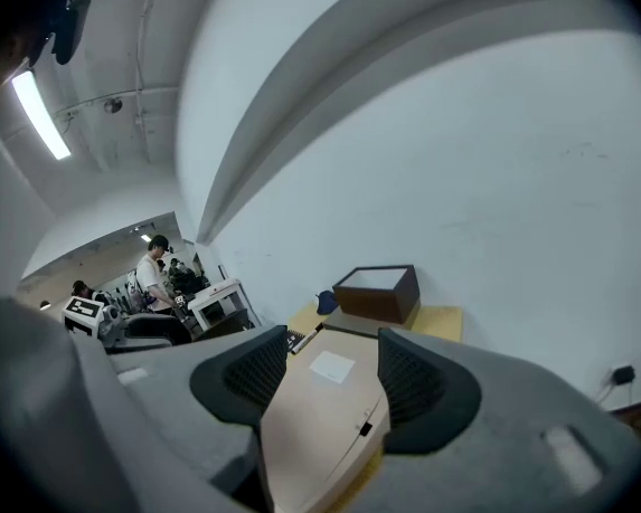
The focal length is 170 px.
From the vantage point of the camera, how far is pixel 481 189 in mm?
250

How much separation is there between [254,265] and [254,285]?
28.3 cm

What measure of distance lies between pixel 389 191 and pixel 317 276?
471 mm

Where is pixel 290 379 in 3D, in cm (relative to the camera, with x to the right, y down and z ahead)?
(-6.7, 26.2, 31.9)

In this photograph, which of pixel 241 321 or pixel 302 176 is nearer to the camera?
pixel 302 176

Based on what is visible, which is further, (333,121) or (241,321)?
(241,321)

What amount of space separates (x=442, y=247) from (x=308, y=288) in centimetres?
62.4

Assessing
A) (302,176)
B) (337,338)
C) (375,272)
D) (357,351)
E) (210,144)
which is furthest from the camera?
(210,144)

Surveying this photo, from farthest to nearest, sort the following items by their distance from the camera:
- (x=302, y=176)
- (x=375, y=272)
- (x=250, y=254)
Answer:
1. (x=250, y=254)
2. (x=302, y=176)
3. (x=375, y=272)

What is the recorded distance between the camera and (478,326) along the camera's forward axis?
1.122 ft

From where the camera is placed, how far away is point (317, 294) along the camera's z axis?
2.626 ft

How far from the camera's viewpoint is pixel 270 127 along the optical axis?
542 mm

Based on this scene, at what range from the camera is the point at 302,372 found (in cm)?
32.4

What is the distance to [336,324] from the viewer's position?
0.471 metres

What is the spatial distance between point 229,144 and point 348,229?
0.568 m

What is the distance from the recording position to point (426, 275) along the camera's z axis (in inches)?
16.08

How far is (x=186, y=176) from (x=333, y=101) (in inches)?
71.77

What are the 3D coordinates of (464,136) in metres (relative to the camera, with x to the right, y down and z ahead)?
(0.293, -0.244, 0.231)

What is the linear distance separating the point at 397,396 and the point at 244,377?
0.074m

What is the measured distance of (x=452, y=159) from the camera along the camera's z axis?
26.8 cm

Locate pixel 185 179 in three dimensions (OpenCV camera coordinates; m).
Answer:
(-1.541, -0.846, 1.540)

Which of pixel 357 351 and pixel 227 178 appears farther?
pixel 227 178

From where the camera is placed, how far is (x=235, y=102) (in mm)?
421
